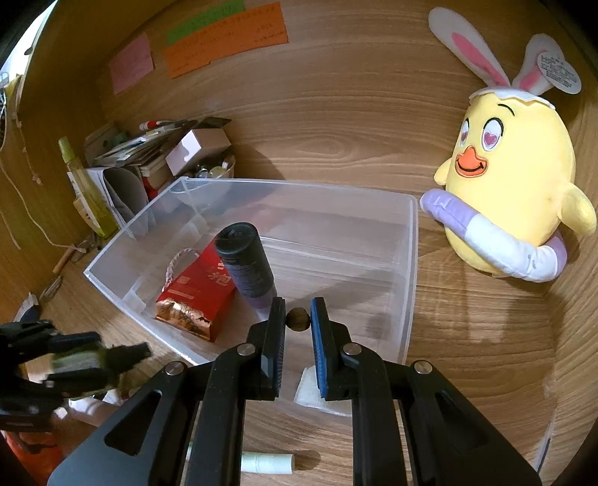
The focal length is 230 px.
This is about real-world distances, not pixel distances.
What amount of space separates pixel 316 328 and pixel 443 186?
0.274 metres

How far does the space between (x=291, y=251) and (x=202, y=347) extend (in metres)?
0.131

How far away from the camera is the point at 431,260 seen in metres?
0.203

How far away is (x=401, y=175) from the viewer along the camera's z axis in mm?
277

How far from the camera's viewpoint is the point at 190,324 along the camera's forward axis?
0.521 feet

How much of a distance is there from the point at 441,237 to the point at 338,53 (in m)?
0.243

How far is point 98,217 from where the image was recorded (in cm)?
28.9

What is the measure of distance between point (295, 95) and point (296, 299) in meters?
0.244

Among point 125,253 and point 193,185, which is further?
point 193,185

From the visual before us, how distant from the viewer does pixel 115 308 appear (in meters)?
0.216

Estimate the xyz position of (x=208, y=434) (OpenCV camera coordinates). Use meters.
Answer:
(-0.021, 0.045, 0.040)

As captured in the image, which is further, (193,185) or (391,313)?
(193,185)

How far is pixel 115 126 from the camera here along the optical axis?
350mm

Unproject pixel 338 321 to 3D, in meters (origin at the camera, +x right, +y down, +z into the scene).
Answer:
(0.035, 0.059, 0.178)

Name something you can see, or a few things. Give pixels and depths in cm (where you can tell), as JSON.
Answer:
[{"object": "bin", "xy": [413, 262], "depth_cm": 11.7}, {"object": "small brown ball", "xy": [297, 320], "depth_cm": 11.5}, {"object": "yellow plush chick", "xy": [512, 176]}, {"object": "leaning dark tube", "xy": [247, 265], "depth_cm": 12.5}, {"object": "red packet", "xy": [202, 288], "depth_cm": 18.7}]

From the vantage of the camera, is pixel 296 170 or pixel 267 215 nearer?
pixel 267 215

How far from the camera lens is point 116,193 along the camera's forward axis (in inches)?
9.96

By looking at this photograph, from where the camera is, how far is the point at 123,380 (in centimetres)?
14.9
